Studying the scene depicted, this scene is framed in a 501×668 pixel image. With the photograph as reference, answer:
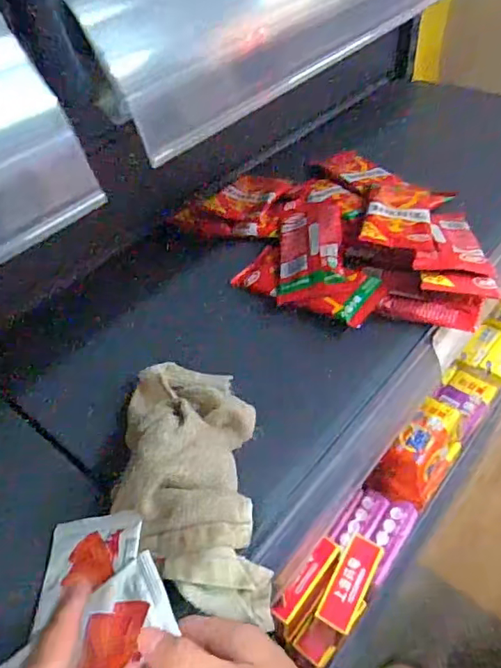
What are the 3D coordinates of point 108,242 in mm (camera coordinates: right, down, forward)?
(-156, -100, 575)

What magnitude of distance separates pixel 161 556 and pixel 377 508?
39.3cm

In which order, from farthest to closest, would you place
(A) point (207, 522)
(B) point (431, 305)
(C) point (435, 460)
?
1. (C) point (435, 460)
2. (B) point (431, 305)
3. (A) point (207, 522)

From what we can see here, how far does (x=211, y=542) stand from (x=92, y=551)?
9.0cm

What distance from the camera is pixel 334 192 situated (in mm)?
678

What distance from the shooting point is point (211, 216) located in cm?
63.5

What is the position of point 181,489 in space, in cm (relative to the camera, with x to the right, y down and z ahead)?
(-5.0, 11.2, 37.8)

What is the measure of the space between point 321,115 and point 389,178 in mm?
231

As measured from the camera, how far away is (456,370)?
0.826 metres

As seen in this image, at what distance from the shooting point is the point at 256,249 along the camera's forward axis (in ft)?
2.071

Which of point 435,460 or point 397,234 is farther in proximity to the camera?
point 435,460

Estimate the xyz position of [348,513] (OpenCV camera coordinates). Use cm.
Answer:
(12.6, 23.0, 67.0)

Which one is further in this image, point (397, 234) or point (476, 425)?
point (476, 425)

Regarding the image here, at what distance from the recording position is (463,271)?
0.508m

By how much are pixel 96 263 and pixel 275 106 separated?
0.430m

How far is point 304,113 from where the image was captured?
2.771 feet

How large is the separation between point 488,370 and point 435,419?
191mm

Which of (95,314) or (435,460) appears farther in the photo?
(435,460)

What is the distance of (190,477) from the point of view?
0.378 metres

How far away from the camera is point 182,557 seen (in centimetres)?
35.4

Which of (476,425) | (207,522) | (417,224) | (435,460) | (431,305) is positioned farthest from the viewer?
(476,425)

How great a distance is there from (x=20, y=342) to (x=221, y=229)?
0.265 metres

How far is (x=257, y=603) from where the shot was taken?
374 millimetres
